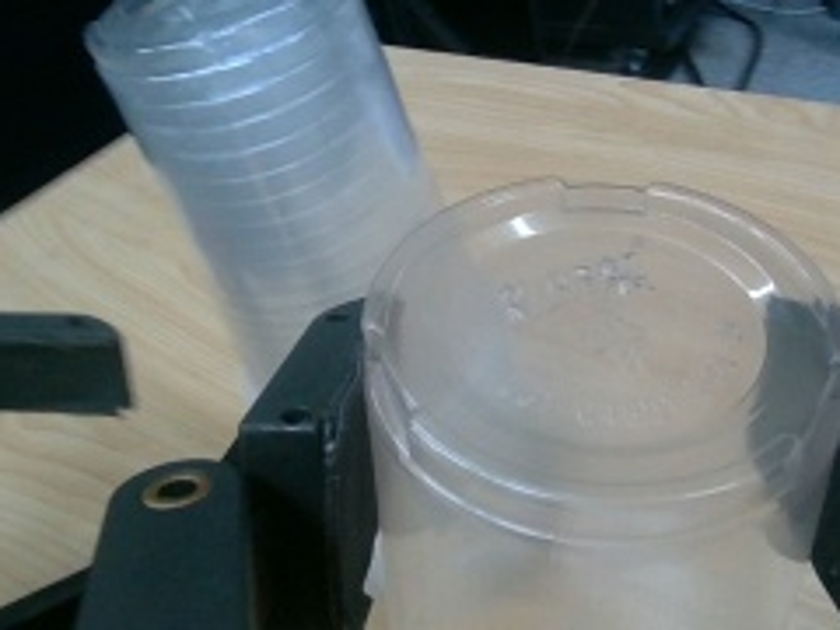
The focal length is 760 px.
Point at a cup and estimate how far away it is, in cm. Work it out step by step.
Pixel: (610, 348)
Endpoints: (376, 462), (827, 462)
Span in the image = 827 - 376 = 451 px
True span ≈ 4.7 cm
Depth = focal length × true span / span in the image = 760 × 4.7 / 451 = 7.9 cm
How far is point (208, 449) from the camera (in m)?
0.31
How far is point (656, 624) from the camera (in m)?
0.08
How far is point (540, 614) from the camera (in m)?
0.08
